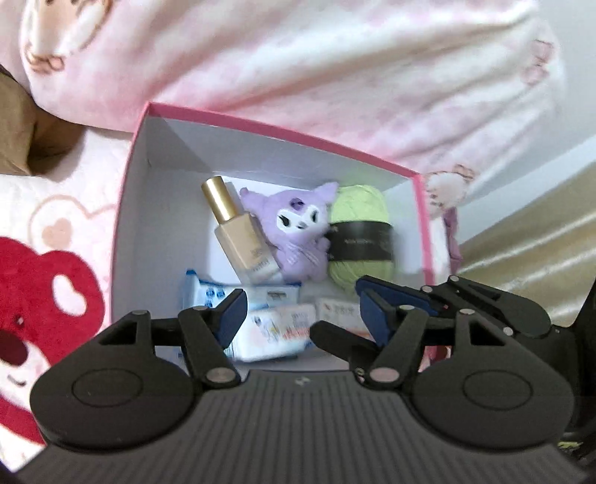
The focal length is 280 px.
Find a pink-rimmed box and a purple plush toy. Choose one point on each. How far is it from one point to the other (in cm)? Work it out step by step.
Pink-rimmed box: pixel (164, 236), depth: about 24.7 cm
Purple plush toy: pixel (292, 217), depth: about 28.3 cm
Offset in the image plane: about 12.7 cm
Depth offset = 28.3 - 24.7 = 3.6 cm
Total distance = sqrt(offset in the image plane^2 + depth offset^2) = sqrt(12.7^2 + 3.6^2) = 13.2 cm
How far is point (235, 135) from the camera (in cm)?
21.5
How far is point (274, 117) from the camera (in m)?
0.244
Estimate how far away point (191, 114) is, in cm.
18.1
